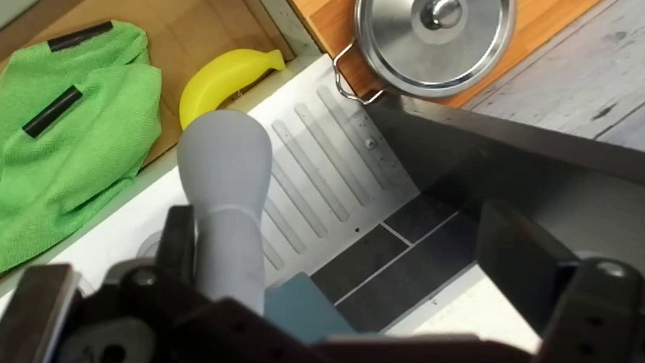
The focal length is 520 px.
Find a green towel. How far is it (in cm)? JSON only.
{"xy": [28, 186], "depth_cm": 40.2}
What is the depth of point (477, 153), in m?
0.228
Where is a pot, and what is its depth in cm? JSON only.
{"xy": [434, 8], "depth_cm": 29.9}
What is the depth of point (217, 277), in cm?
14.3
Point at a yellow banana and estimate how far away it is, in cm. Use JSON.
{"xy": [241, 65], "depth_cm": 39.8}
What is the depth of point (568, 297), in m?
0.100
